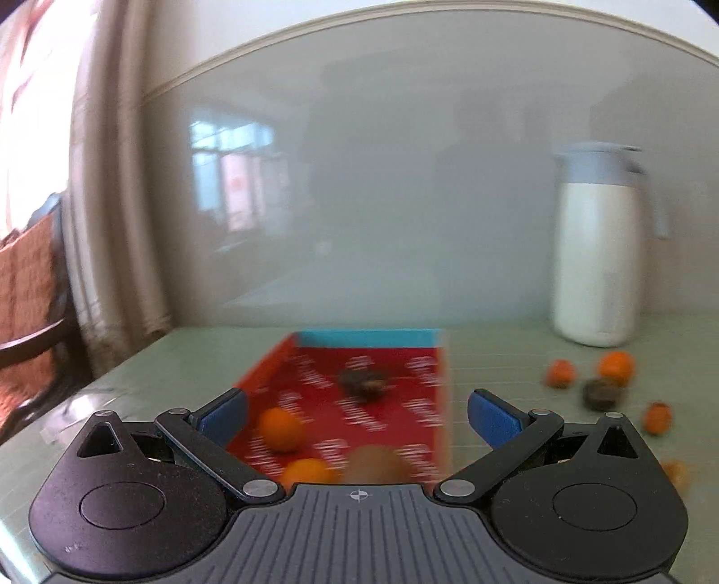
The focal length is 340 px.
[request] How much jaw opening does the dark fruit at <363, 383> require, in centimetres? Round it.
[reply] The span of the dark fruit at <363, 383> from edge to edge is 3 cm.
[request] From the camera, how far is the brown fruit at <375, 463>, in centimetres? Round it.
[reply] The brown fruit at <375, 463> lies at roughly 19 cm from the camera.
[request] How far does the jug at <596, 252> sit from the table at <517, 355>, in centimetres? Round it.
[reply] The distance of the table at <517, 355> from the jug at <596, 252> is about 17 cm.
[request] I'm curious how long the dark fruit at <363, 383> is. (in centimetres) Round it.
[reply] The estimated length of the dark fruit at <363, 383> is 5 cm.
